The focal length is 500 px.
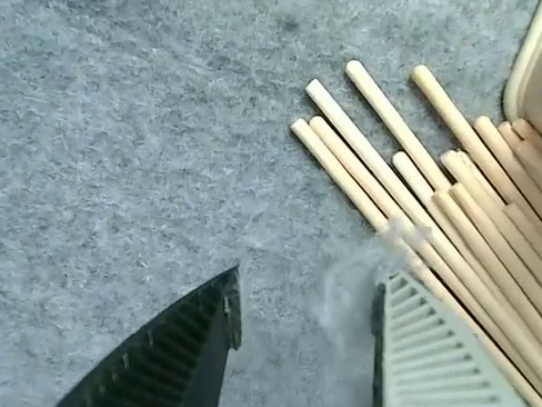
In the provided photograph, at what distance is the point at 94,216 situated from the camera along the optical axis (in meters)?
0.191

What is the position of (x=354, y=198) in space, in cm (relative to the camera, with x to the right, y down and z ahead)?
(3.1, -0.2, 18.7)

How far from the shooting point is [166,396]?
0.088m

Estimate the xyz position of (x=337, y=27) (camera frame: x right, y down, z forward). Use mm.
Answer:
(23, -62, 177)

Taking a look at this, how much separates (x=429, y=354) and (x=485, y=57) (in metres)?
0.124

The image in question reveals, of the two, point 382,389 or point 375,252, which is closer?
point 382,389

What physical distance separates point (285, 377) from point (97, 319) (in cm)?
8.0

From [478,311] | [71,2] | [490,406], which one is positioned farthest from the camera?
[478,311]

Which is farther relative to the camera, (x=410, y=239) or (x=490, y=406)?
(x=410, y=239)

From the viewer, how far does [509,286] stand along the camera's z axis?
0.629ft

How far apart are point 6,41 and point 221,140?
83 millimetres

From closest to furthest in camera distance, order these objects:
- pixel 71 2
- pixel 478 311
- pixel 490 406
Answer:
pixel 490 406 → pixel 71 2 → pixel 478 311

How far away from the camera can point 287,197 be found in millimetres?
190

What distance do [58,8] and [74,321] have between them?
0.118m

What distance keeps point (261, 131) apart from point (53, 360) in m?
0.126

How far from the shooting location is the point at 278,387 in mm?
208

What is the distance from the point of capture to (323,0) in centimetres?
17.6

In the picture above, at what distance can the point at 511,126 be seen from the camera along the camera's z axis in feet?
0.591

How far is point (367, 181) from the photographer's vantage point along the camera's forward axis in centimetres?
18.5

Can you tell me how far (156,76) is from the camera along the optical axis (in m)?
0.180

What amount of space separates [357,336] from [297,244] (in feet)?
0.147

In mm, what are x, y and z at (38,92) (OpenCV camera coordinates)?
(-84, -40, 182)
